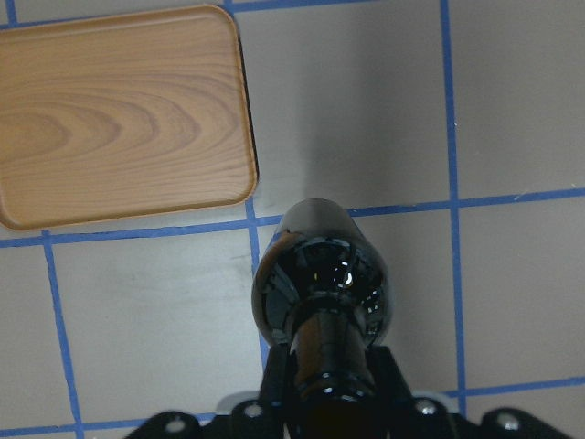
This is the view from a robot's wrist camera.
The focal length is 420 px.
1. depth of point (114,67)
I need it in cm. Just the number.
47.5
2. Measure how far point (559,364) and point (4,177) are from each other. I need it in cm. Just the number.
71.3
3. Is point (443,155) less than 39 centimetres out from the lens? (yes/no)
No
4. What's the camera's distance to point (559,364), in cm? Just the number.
53.2
